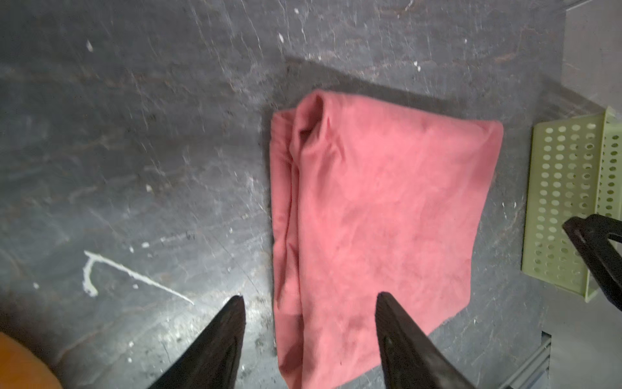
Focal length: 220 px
From the current fingertip position, the cloth seen at (x=381, y=172) is reached by moving 2.5 inches right, 0.5 inches up and 4.6 inches forward.
